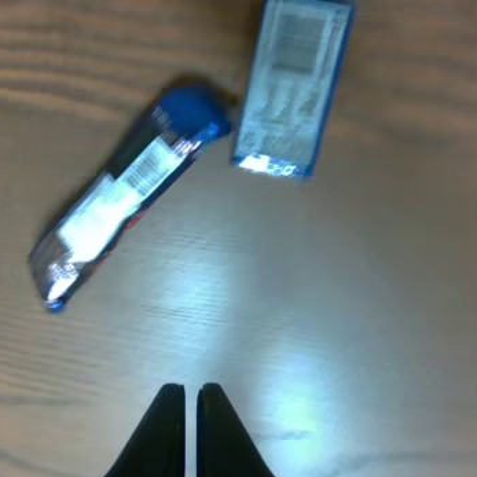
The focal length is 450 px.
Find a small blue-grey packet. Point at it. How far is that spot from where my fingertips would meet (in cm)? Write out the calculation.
Where the fingertips would meet: at (183, 406), depth ≈ 9.5 cm
Small blue-grey packet: at (182, 124), depth ≈ 20.8 cm
Forward = object depth − fingertip depth = 20.8 − 9.5 = 11.3 cm
Right of the fingertips ≈ -0.2 cm
Down from the fingertips ≈ -9.1 cm
Distance = √(forward² + right² + down²) = √(11.3² + (-0.2)² + (-9.1)²) = 14.5 cm
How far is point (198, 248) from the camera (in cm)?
25.1
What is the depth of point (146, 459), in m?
0.062
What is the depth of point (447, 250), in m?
0.234
